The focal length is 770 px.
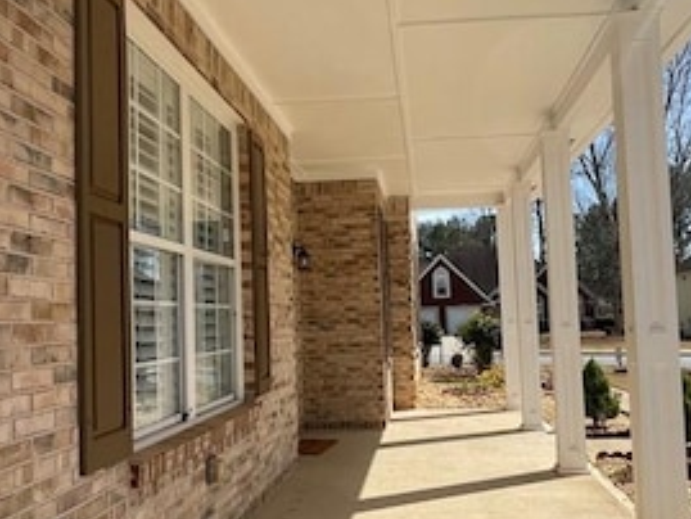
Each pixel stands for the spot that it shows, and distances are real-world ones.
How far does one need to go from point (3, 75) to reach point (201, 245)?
8.29 ft

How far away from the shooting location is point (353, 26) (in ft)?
14.4

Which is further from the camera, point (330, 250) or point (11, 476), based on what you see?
point (330, 250)

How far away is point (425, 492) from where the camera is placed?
5.71 m

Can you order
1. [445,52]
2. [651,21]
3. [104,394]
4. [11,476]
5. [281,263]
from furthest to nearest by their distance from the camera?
[281,263] → [445,52] → [651,21] → [104,394] → [11,476]

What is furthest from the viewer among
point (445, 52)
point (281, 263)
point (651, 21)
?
point (281, 263)

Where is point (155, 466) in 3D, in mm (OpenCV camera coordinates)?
(-822, 907, 3383)

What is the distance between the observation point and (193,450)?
3.90 meters

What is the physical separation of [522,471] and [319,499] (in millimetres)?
1833

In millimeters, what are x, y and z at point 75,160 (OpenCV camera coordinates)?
(-941, -344, 2770)

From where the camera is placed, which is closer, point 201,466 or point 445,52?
point 201,466

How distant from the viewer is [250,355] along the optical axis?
553 centimetres

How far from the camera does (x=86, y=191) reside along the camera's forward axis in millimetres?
2799

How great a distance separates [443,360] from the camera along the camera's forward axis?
22.9m

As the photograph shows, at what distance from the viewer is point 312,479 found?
20.6 feet

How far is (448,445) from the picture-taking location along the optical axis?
304 inches

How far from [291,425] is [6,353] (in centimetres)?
482

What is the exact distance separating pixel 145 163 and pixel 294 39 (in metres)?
1.30

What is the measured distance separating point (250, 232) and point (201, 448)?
2.00 metres

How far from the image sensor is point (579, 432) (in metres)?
6.22

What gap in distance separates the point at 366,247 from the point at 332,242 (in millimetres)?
404

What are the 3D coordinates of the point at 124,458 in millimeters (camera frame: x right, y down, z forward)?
(-837, 764, 2967)

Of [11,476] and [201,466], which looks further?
[201,466]
